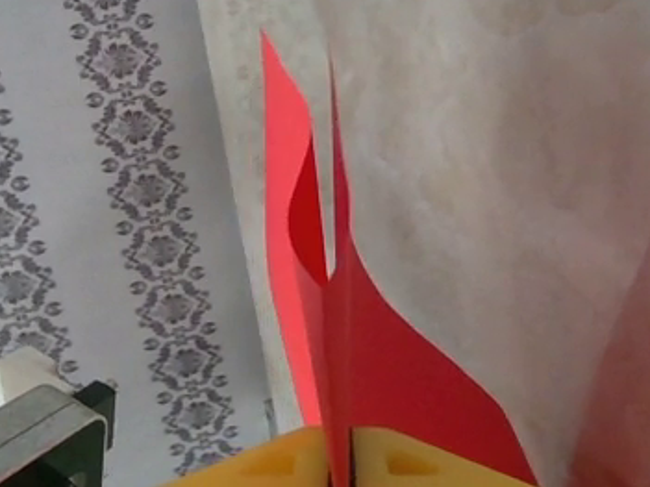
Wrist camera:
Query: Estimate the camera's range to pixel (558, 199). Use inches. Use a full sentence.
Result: Measured from the camera, pixel (558, 199) is 6.6 in away.
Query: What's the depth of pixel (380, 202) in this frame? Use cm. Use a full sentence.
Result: Pixel (380, 202) has a depth from the camera of 28.5 cm.
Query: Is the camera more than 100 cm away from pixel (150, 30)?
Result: nope
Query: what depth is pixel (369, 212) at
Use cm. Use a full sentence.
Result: From the viewpoint of this photo, pixel (369, 212) is 30.0 cm away.
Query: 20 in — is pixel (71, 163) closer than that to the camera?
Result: nope
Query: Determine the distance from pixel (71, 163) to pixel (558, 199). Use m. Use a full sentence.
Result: Pixel (558, 199) lies at a distance from pixel (71, 163) of about 0.554 m.
